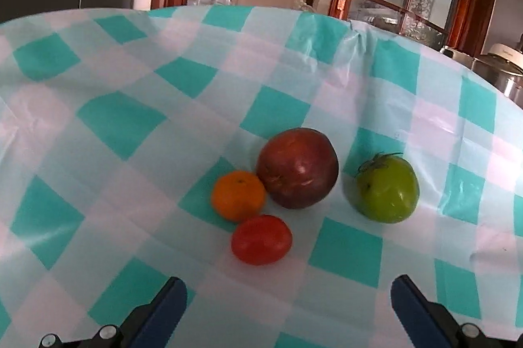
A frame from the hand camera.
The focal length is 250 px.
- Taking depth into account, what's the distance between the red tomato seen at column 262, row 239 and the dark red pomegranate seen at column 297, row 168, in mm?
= 65
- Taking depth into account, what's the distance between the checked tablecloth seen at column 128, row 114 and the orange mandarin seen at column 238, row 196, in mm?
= 115
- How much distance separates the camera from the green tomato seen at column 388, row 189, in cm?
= 20
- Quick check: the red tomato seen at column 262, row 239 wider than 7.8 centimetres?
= No.
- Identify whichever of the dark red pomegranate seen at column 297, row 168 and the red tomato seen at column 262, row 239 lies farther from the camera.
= dark red pomegranate
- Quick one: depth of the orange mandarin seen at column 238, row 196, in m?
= 0.19
